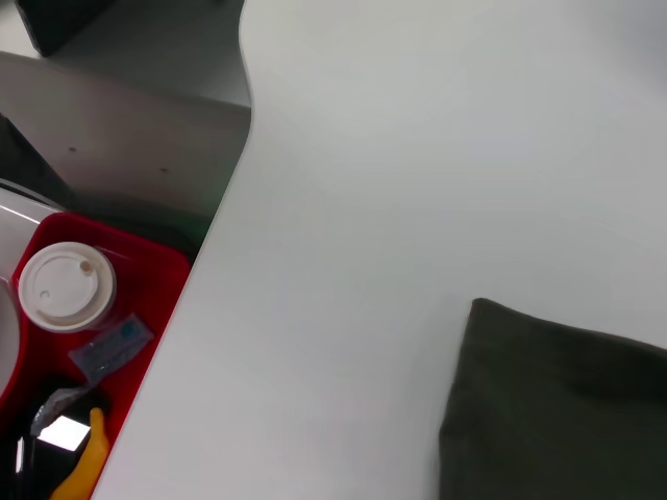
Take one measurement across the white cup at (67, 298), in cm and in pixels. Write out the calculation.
Physical size ≈ 8.5 cm
Edge pixels: (67, 242), (67, 332)
Size in pixels = 332 − 242 = 90 px
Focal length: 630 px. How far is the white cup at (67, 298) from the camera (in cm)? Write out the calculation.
Depth = focal length × physical size / size in pixels = 630 × 8.5 / 90 = 59.5 cm
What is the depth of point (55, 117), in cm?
57.8
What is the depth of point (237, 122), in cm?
51.7
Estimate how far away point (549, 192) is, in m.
0.27
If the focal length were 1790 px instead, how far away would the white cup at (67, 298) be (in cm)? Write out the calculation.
Depth = focal length × physical size / size in pixels = 1790 × 8.5 / 90 = 169.1 cm
